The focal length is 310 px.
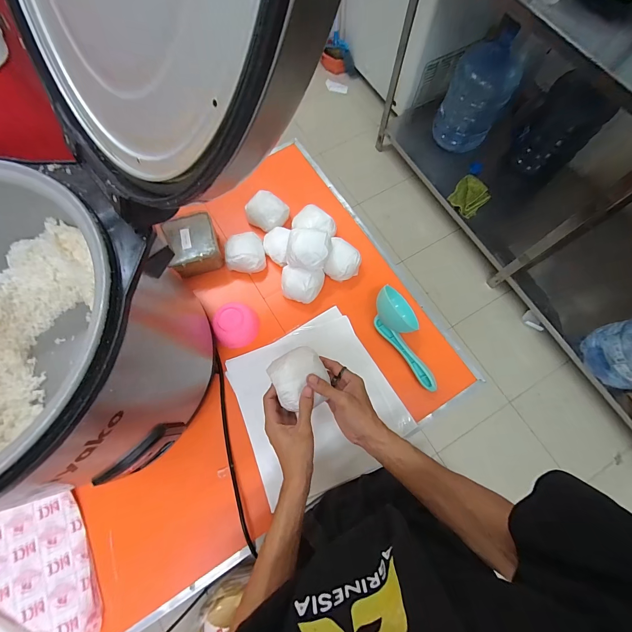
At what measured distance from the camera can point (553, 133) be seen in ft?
4.17

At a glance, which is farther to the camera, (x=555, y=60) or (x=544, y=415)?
(x=544, y=415)

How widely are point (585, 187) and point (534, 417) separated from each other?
3.420ft

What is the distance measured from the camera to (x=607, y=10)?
2.707 ft

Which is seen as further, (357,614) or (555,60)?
(555,60)

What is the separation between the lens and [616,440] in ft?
3.99

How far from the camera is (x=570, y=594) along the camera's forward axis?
0.697 ft

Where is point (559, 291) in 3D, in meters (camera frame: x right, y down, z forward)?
(1.050, -0.106, 1.317)

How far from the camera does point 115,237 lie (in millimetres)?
325

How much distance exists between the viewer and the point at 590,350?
1158 mm

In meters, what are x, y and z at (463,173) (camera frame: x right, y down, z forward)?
(0.761, -0.734, 1.576)

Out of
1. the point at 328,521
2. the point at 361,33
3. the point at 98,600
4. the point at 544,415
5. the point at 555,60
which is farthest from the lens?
the point at 361,33

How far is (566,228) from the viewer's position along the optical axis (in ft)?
3.15

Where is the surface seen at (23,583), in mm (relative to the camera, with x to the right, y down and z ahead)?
(-454, 415, 473)

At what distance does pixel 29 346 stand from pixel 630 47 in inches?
61.18

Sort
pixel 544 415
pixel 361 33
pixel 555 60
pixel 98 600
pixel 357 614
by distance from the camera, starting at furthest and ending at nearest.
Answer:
pixel 361 33 > pixel 544 415 > pixel 555 60 > pixel 98 600 > pixel 357 614

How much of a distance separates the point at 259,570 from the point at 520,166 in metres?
1.80

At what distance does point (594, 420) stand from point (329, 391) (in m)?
1.43

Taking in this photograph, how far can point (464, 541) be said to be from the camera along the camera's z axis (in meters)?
0.35

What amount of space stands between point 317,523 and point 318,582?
0.11m

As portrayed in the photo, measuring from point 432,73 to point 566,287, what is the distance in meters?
1.17

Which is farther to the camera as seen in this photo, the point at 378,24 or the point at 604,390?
the point at 378,24

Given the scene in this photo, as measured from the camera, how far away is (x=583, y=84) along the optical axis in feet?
3.56
